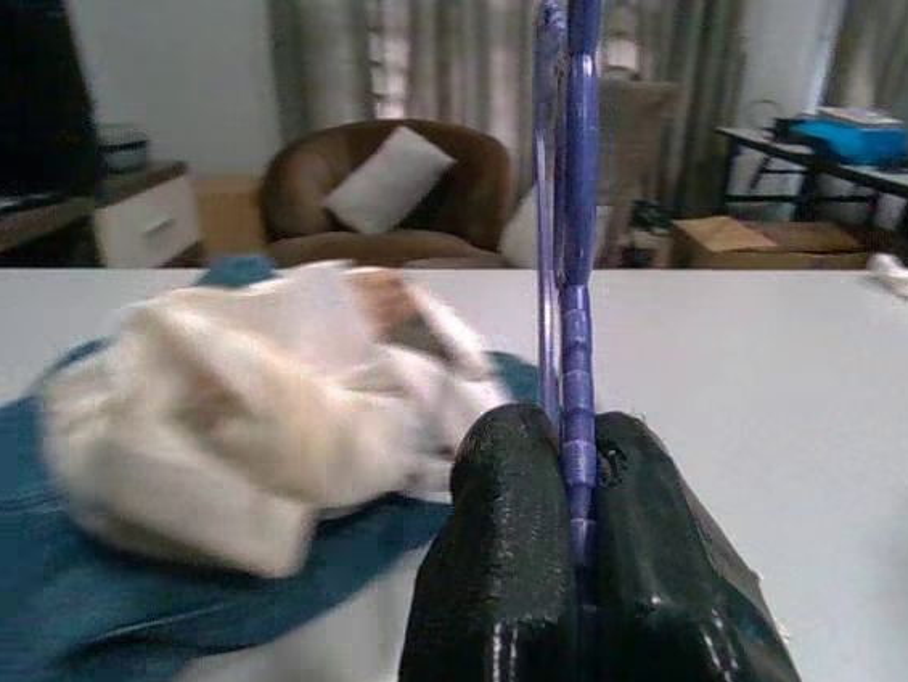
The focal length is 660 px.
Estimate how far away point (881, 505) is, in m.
0.341
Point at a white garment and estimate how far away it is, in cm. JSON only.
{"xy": [237, 410], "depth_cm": 21.1}
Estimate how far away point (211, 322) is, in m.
0.215
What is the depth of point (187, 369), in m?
0.206
